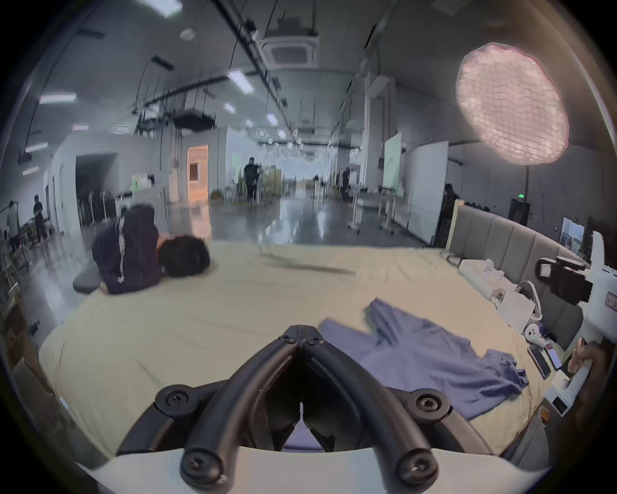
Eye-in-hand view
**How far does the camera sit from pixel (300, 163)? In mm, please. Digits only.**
6757

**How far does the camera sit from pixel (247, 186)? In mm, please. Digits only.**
5767

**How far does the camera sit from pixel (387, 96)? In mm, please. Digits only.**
4450

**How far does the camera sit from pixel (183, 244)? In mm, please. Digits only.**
639

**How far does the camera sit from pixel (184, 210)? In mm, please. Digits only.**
4714

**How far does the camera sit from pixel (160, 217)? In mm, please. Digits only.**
1988

